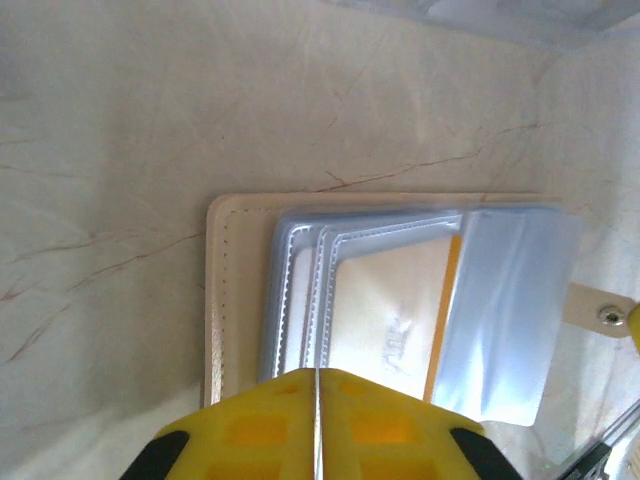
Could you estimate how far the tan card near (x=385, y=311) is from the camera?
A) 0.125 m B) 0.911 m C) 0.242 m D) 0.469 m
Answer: A
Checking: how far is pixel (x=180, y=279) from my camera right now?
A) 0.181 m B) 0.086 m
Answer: B
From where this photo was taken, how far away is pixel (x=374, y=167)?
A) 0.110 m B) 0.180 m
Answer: A
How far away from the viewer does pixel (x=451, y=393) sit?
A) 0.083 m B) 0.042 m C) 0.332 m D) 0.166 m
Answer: D
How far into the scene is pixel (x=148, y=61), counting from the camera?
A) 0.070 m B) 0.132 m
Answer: A
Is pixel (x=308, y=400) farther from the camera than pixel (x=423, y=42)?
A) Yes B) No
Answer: B
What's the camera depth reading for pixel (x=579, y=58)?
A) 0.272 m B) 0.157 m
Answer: B
